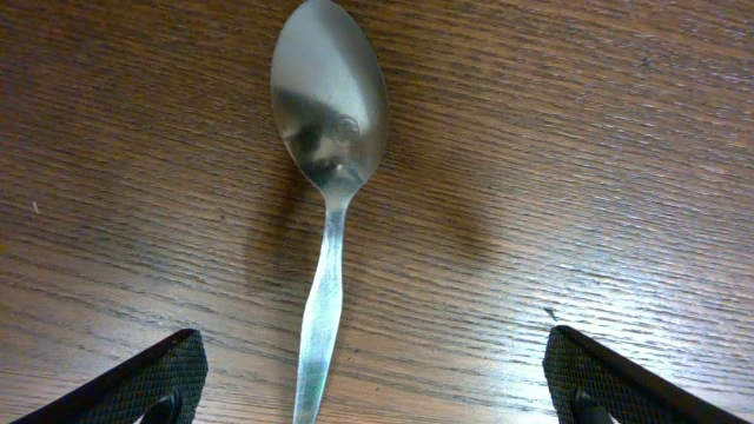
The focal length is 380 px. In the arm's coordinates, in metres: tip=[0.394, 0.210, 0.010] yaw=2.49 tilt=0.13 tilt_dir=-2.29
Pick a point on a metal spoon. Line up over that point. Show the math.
Metal spoon: at (328, 84)
Spot straight below the gripper: (374, 305)
Offset right in the image ≈ -0.011 m
Offset up in the image ≈ 0.062 m
Image right, in the arm's axes = (cos(yaw), sin(yaw)) = (cos(2.49), sin(2.49)) = (-0.795, 0.606)
Image up, in the arm's axes = (-sin(yaw), cos(yaw)) = (-0.606, -0.795)
Move = offset right * image right + offset up * image up = -0.011 * (-0.795, 0.606) + 0.062 * (-0.606, -0.795) = (-0.029, -0.056) m
Target = tip + move = (0.394, 0.210) + (-0.029, -0.056) = (0.365, 0.154) m
Length of the move = sqrt((-0.029)^2 + (-0.056)^2) = 0.063 m
Lined up already (within 0.02 m)? 0.063 >= 0.02, so no
